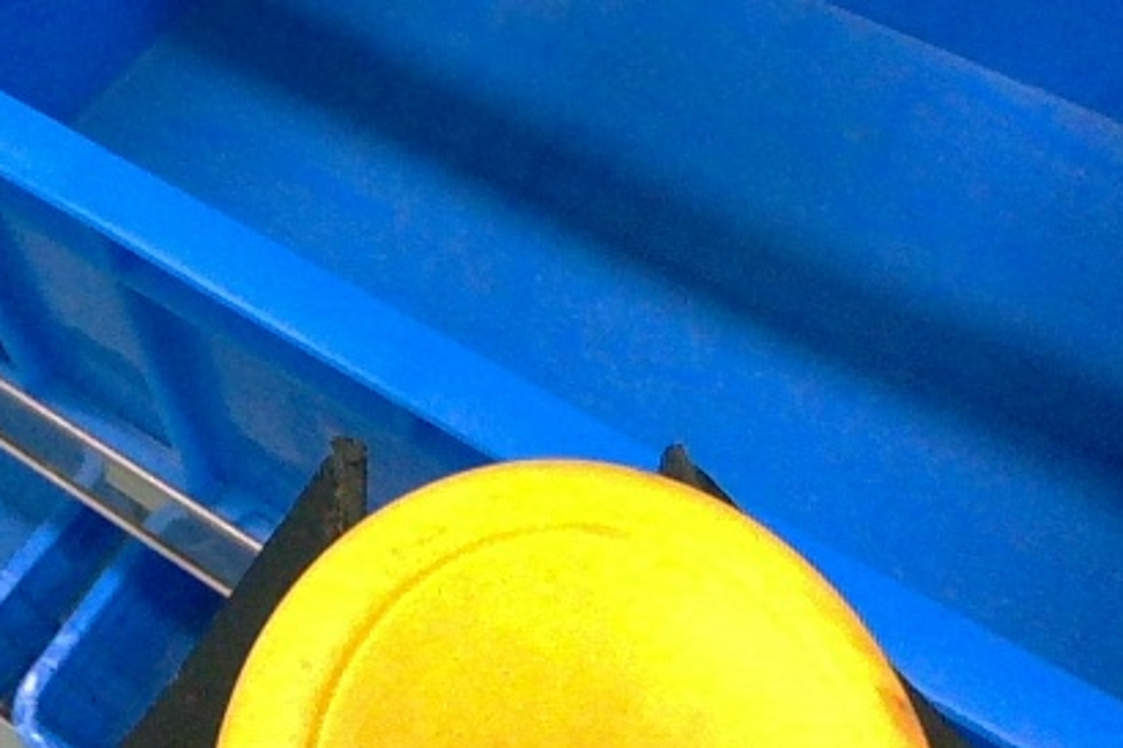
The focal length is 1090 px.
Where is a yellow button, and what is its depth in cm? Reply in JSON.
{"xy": [565, 669], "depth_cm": 6.5}
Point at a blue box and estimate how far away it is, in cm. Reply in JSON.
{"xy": [456, 15], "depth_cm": 45.2}
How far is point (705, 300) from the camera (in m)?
0.38
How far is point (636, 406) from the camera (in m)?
0.36
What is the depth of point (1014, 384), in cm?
36.4
